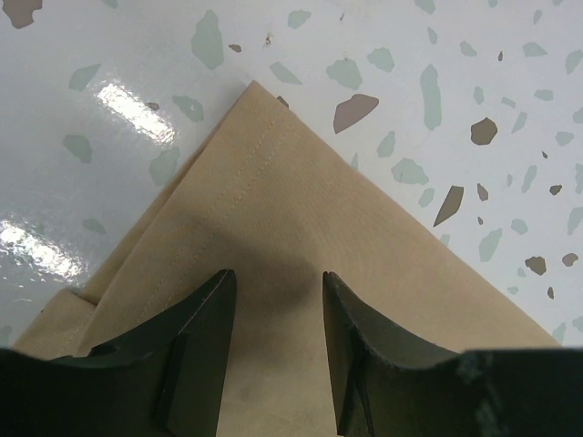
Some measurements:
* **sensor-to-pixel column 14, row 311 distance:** 0.13 meters
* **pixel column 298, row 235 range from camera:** 0.16 meters
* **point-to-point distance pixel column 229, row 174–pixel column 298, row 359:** 0.09 meters
